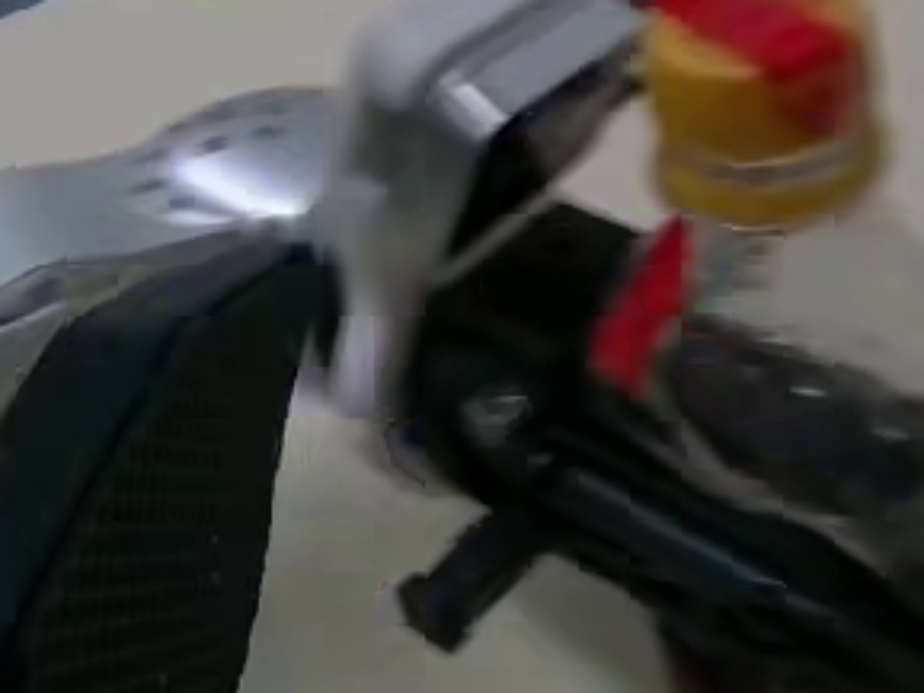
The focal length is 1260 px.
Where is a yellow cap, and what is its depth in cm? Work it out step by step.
Location: (746, 161)
Edge pixels: (653, 105), (869, 81)
Apparent size = √((869 - 653)² + (105 - 81)²) = 217 px
Real size ≈ 2.6 cm
Distance = focal length × real size / apparent size = 1260 × 2.6 / 217 = 15.1 cm
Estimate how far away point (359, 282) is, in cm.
21.3
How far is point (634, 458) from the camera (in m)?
0.205
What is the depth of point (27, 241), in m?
0.250
